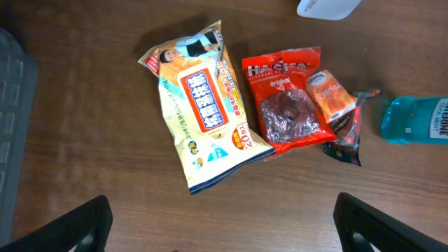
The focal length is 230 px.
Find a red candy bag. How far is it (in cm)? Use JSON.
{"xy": [295, 126], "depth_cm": 32.7}
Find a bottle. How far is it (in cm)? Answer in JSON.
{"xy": [414, 123], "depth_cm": 30.7}
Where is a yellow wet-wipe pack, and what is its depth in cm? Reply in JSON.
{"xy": [218, 144], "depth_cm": 32.9}
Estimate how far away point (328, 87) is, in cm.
33.7
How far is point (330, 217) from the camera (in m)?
0.364
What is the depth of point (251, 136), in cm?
32.9
